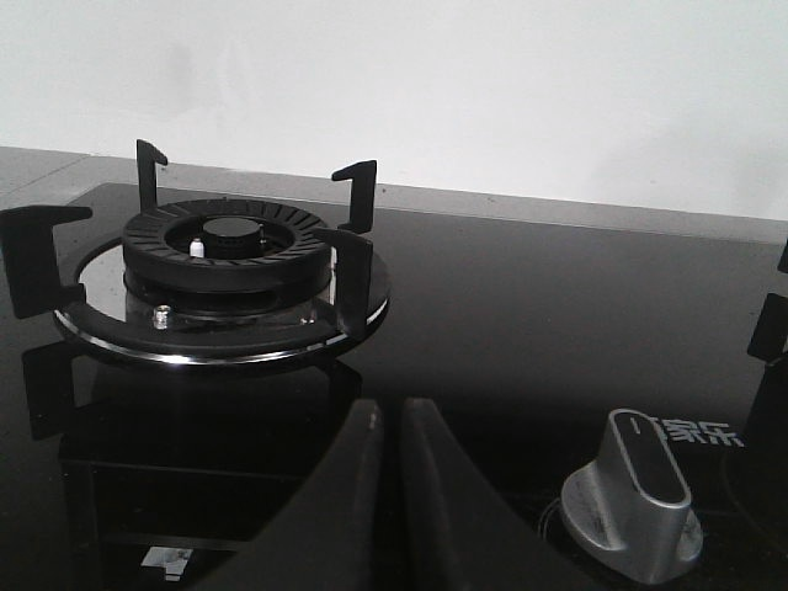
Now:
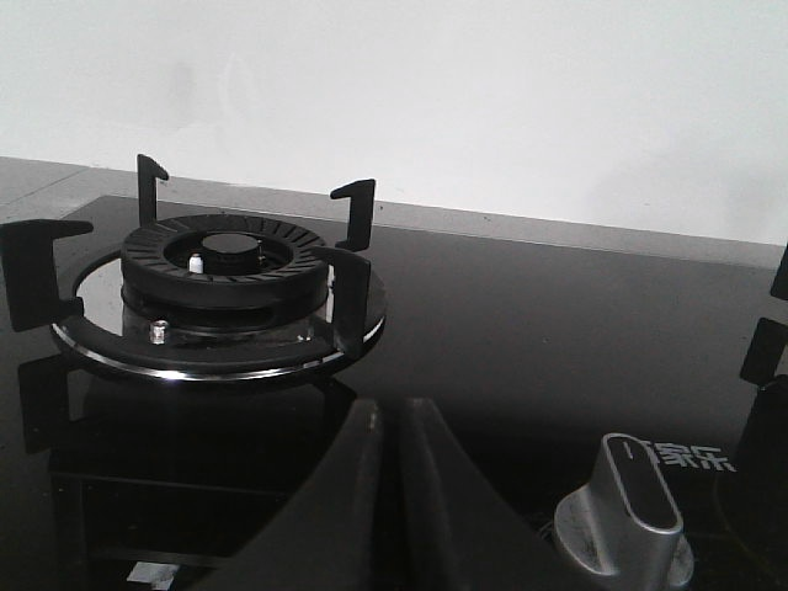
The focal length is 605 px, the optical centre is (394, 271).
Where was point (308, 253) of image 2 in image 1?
[310, 235]
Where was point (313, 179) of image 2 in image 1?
[314, 162]
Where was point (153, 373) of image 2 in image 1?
[157, 358]
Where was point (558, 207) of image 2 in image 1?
[562, 186]
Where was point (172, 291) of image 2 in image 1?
[174, 275]
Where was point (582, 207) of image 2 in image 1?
[587, 186]
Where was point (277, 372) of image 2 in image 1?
[281, 355]
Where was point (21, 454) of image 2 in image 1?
[26, 440]
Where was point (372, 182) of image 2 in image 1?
[374, 163]
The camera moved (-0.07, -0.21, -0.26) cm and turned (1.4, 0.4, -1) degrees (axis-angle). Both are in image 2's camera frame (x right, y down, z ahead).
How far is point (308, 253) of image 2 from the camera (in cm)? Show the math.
In image 1: (310, 235)
Lens distortion: small
Without the rotation = (310, 235) rotated by (-1.4, -0.4, 1) degrees = (306, 248)
Disparity in y = 248 − 253 = -5 px, too small to triangulate
Depth ≈ 34.0 cm
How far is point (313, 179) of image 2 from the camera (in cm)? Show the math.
In image 1: (314, 162)
Lens distortion: small
Without the rotation = (314, 162) rotated by (-1.4, -0.4, 1) degrees = (312, 176)
Disparity in y = 176 − 179 = -3 px, too small to triangulate
Depth ≈ 58.9 cm
